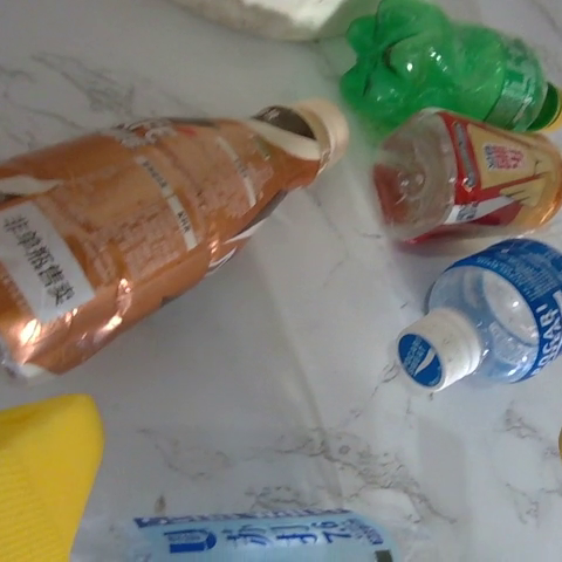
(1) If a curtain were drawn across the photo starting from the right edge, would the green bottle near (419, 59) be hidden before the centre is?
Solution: Yes.
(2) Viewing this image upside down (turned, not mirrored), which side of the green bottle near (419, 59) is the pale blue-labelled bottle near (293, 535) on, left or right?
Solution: Right.
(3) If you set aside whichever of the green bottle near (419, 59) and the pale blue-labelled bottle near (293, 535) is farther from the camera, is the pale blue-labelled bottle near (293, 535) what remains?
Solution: Yes.
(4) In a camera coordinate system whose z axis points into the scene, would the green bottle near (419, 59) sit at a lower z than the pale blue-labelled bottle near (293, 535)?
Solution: No.
